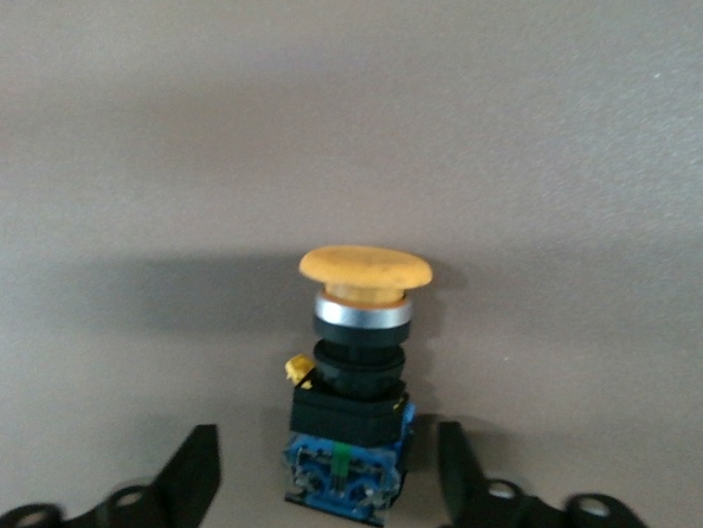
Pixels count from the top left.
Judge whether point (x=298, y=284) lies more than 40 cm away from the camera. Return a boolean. False
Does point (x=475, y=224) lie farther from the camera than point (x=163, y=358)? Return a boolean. False
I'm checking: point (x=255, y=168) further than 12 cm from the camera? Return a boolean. True
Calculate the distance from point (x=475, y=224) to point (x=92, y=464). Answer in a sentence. The direct distance between point (x=475, y=224) and point (x=92, y=464) works out to 18.6 cm.
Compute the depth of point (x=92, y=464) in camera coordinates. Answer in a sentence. Point (x=92, y=464) appears at a camera distance of 19.4 cm.
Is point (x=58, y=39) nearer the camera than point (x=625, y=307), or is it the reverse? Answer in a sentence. Of point (x=58, y=39) and point (x=625, y=307), the one in front from the camera's view is point (x=625, y=307).
